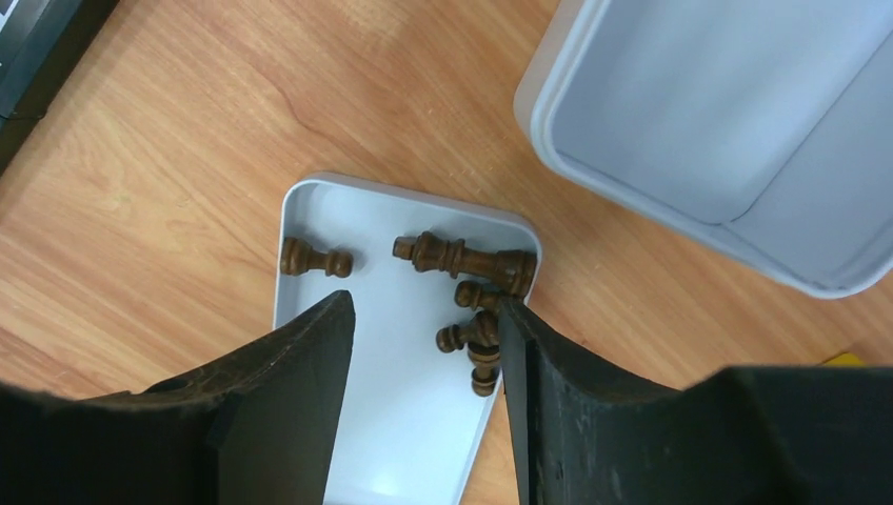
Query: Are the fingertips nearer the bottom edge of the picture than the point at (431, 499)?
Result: no
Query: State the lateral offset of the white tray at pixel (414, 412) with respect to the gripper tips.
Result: 0.7 cm left
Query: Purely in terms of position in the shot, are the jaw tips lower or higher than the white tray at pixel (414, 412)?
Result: higher
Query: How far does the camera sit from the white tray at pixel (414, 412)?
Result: 21.9 cm
